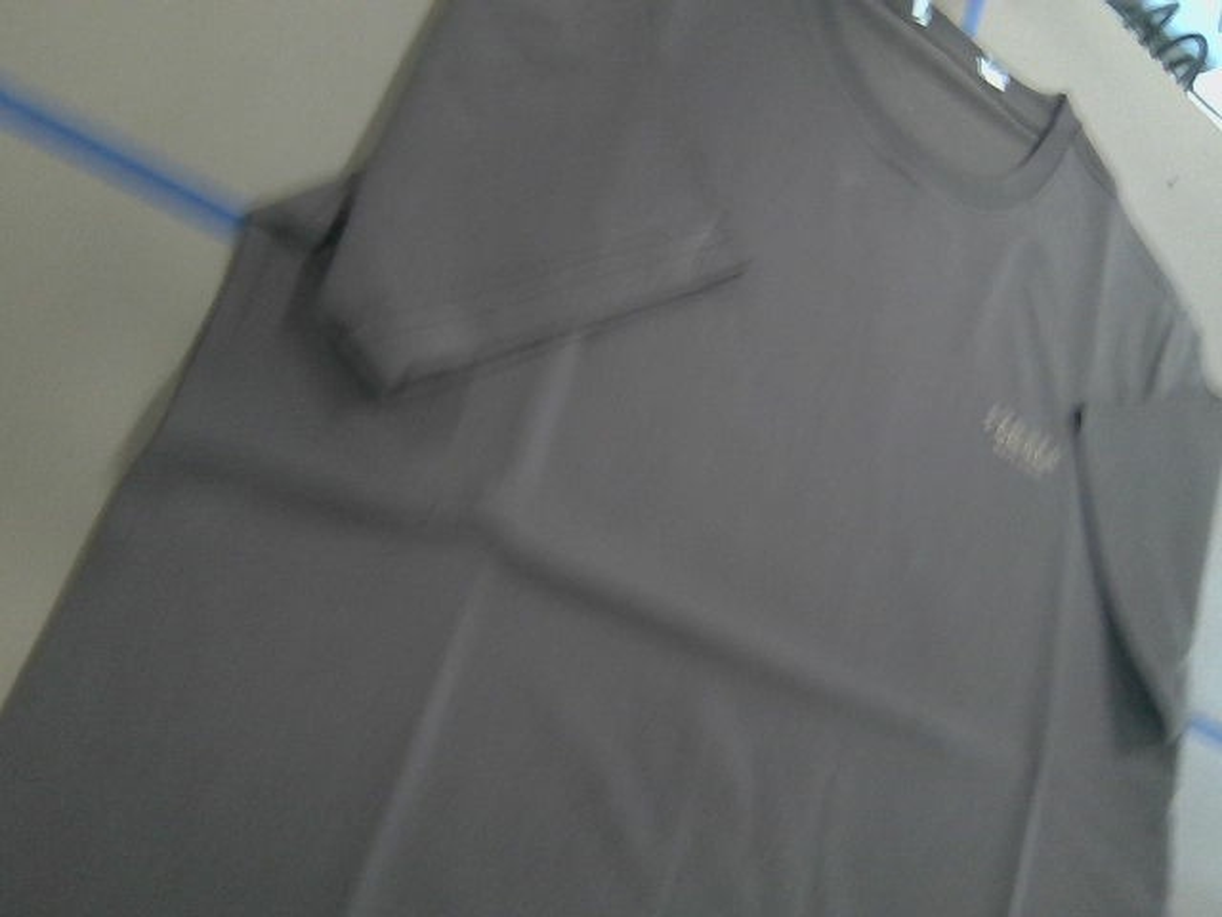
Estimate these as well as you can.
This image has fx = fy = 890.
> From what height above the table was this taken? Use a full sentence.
The lens's height over the table is 11.0 inches.
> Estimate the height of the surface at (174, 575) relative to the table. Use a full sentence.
Relative to the table, the height of the surface at (174, 575) is 0.0 inches.
